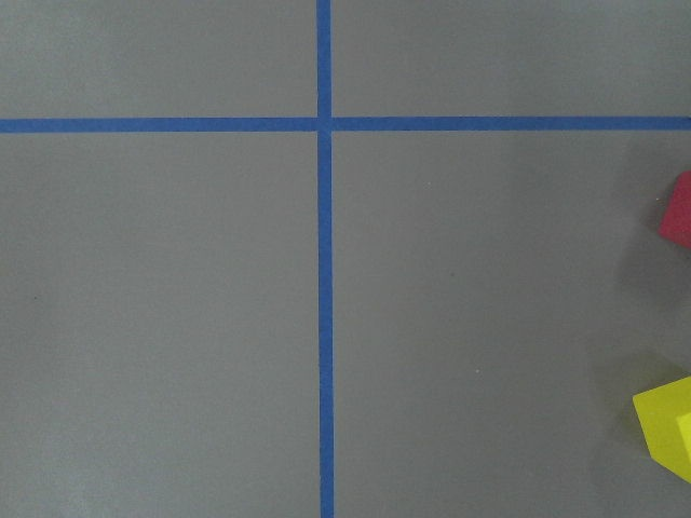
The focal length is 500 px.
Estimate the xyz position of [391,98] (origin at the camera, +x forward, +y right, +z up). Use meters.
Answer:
(0.359, 0.033, 0.117)

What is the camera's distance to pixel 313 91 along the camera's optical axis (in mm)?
359

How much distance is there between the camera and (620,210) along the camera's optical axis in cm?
36.3

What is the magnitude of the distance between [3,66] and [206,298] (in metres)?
0.220

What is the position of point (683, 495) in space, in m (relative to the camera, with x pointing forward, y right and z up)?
(0.367, 0.250, -0.174)

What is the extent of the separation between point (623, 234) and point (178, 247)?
32.1cm

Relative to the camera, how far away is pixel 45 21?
1.166 feet

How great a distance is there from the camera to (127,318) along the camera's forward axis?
360 millimetres

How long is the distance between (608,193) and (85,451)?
1.383 ft

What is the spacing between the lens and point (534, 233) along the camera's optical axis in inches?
14.26

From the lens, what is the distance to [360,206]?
360 mm

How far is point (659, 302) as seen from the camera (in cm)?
36.4

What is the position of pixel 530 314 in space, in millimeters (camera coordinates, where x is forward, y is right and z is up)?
(363, 134, -39)

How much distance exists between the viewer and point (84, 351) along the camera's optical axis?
1.181 feet

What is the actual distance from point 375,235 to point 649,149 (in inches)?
8.21

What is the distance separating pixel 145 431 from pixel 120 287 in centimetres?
10.5

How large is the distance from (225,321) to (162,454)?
0.352ft

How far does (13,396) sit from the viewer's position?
0.360 m
